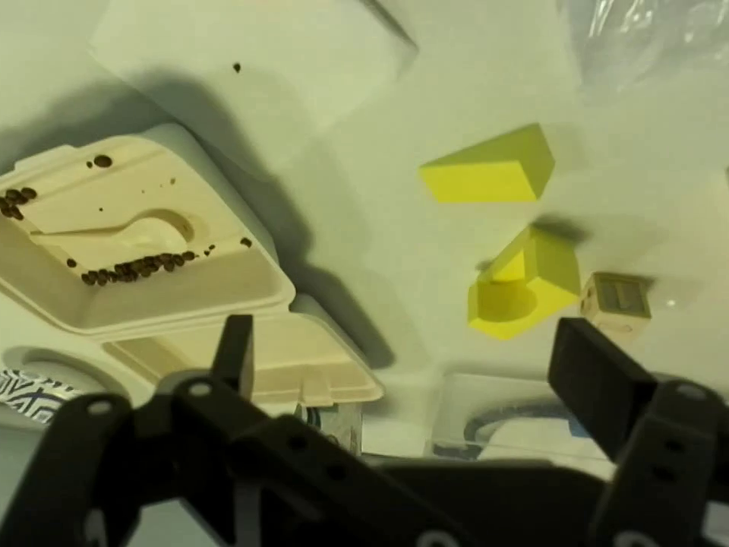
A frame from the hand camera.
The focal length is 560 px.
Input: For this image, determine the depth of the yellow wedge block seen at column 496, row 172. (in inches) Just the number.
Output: 11.0
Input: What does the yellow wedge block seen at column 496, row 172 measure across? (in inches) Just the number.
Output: 1.3
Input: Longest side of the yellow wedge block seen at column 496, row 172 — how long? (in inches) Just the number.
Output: 2.5
